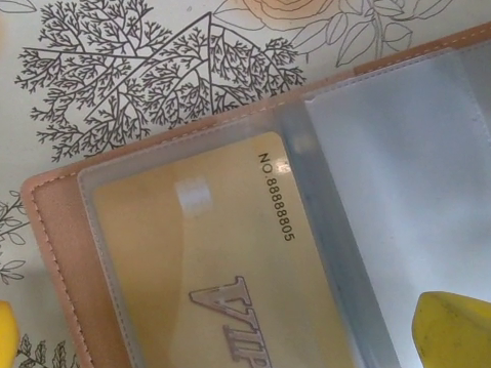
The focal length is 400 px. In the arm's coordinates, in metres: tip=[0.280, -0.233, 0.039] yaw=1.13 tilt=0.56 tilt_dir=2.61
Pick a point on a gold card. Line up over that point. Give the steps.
Gold card: at (234, 331)
Where the gripper would land: (210, 301)
Gap right in the image ≈ 0.006 m
Gap up in the image ≈ -0.008 m
Image right, in the arm's axes = (cos(yaw), sin(yaw)) = (cos(1.13), sin(1.13)) = (0.427, 0.904)
Image up, in the arm's axes = (-sin(yaw), cos(yaw)) = (-0.904, 0.427)
Move = gap right · image right + gap up · image up = 0.006 · (0.427, 0.904) + (-0.008) · (-0.904, 0.427) = (0.010, 0.002) m
New position = tip + move = (0.280, -0.233) + (0.010, 0.002) = (0.290, -0.231) m
Distance to move = √(0.010² + 0.002²) = 0.010 m
Lined up before moving (within 0.02 m)? 0.010 < 0.02, so yes
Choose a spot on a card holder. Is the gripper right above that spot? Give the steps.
Card holder: at (251, 256)
Where the gripper would land: (210, 301)
Gap right in the image ≈ 0.011 m
Gap up in the image ≈ 0.012 m
Image right, in the arm's axes = (cos(yaw), sin(yaw)) = (cos(1.13), sin(1.13)) = (0.427, 0.904)
Image up, in the arm's axes = (-sin(yaw), cos(yaw)) = (-0.904, 0.427)
Move = gap right · image right + gap up · image up = 0.011 · (0.427, 0.904) + 0.012 · (-0.904, 0.427) = (-0.006, 0.015) m
New position = tip + move = (0.280, -0.233) + (-0.006, 0.015) = (0.274, -0.218) m
Distance to move = √((-0.006)² + 0.015²) = 0.016 m
Lined up (within 0.02 m)? 0.016 < 0.02, so yes
